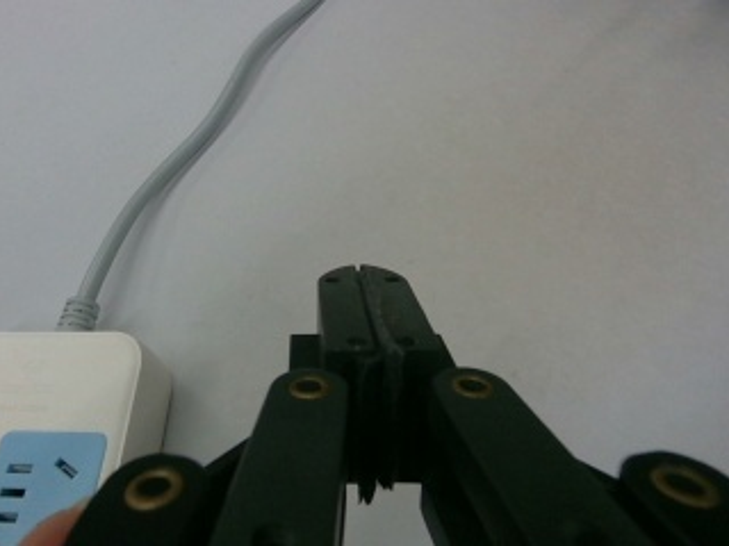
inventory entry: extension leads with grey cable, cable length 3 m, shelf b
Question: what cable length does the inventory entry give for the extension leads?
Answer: the entry lists a cable length of 3 m.

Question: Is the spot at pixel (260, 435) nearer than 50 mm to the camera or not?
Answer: no

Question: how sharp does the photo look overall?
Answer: a bit soft and grainy

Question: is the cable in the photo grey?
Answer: yes, it's grey

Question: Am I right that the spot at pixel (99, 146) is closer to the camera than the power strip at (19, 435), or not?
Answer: no

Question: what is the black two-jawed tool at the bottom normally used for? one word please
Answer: gripping

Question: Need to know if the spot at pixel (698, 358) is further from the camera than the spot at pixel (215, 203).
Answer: no

